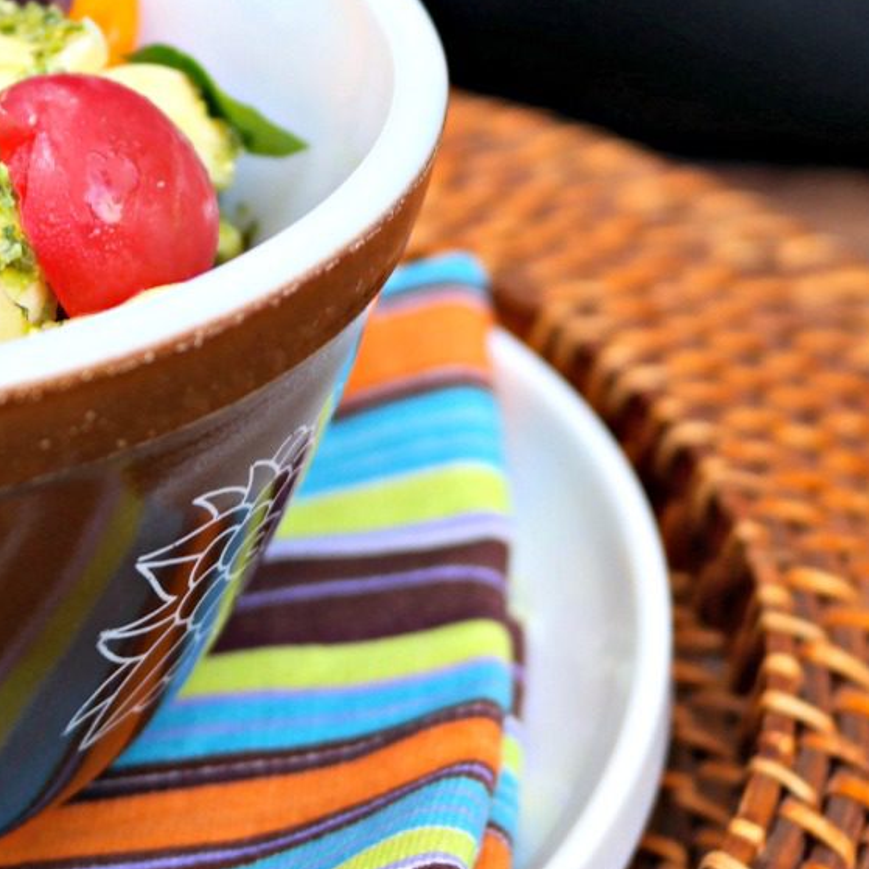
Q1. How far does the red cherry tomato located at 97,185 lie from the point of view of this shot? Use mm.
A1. 272 millimeters

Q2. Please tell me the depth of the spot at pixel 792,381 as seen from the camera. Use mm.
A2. 384 millimeters

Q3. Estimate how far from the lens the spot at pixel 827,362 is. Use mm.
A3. 387 millimeters

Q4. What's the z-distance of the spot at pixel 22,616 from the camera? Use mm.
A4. 254 millimeters

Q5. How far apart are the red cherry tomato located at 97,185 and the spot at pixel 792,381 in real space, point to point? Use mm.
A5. 152 millimeters

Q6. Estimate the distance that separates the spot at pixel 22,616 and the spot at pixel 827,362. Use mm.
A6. 177 millimeters

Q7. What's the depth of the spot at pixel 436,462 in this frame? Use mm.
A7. 355 millimeters

